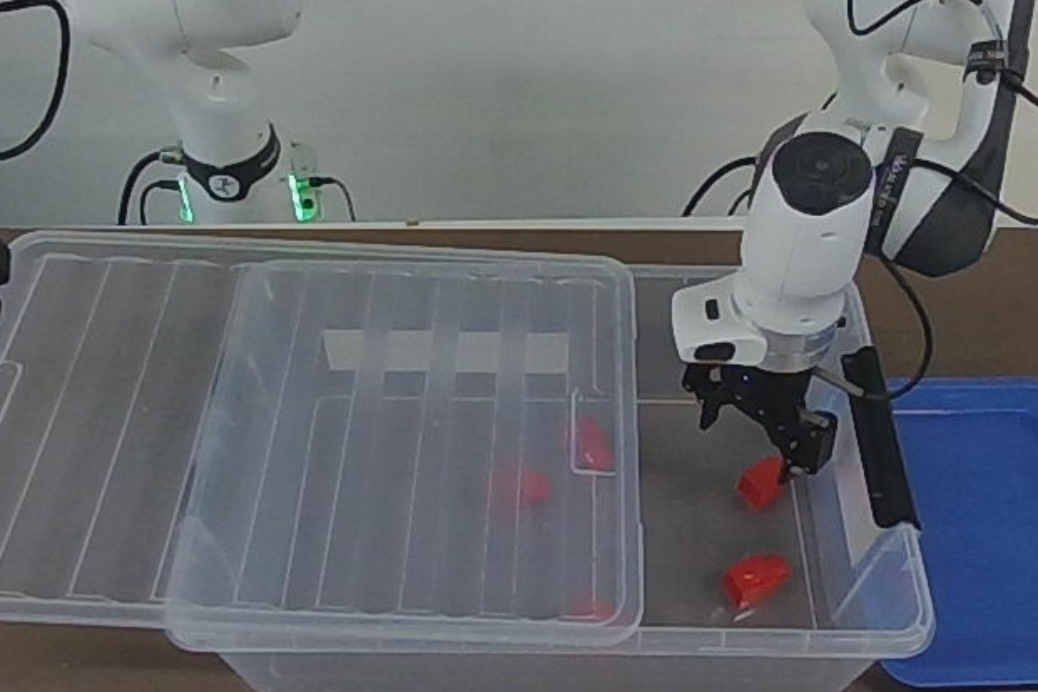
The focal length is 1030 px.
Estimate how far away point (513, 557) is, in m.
0.786
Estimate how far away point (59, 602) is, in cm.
75.0
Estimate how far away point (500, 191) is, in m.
2.012
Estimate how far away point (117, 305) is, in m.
0.924
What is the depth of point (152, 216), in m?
1.433
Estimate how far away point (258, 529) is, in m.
0.798
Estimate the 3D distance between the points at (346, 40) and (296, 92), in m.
0.149
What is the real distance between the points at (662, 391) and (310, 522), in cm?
44.9
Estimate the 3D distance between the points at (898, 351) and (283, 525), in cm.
70.3
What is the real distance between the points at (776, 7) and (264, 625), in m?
1.392
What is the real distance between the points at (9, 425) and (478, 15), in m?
1.136
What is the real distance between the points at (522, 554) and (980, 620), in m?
0.459
